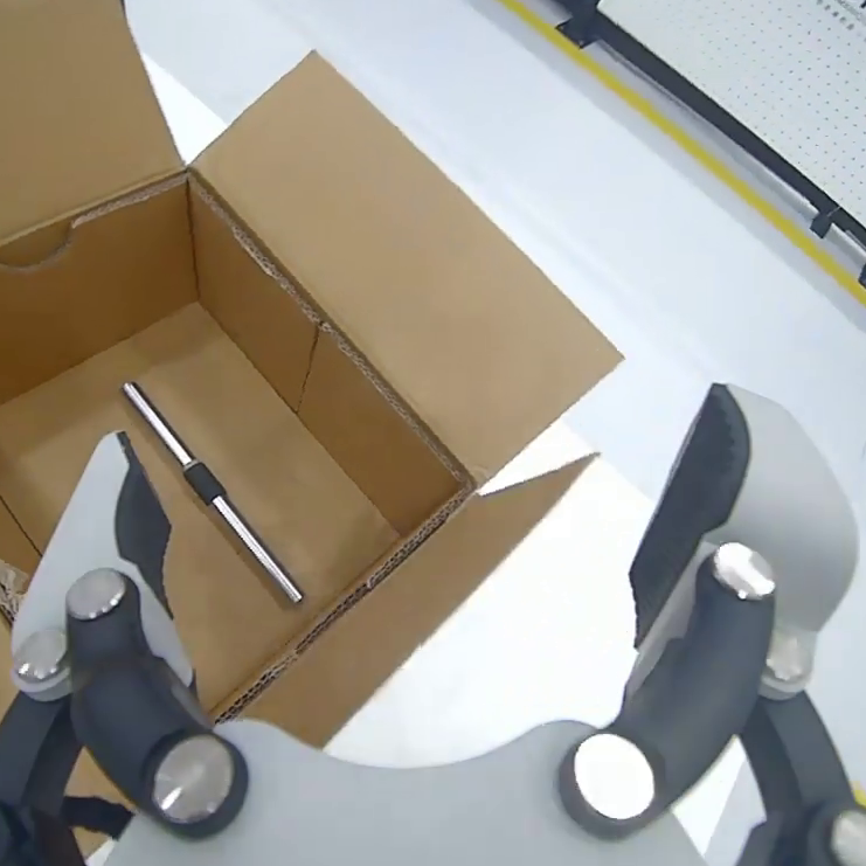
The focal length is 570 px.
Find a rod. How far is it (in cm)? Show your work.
Location: (196, 473)
Edge pixels: (122, 385), (302, 600)
Apparent span = √((302 - 122)² + (600 - 385)²) = 280 px
Physical span ≈ 22.7 cm
Depth = focal length · physical span / apparent span = 570 · 22.7 / 280 = 46.2 cm
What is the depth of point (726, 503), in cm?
8.2
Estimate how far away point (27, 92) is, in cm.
32.0
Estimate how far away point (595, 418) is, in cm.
138.6
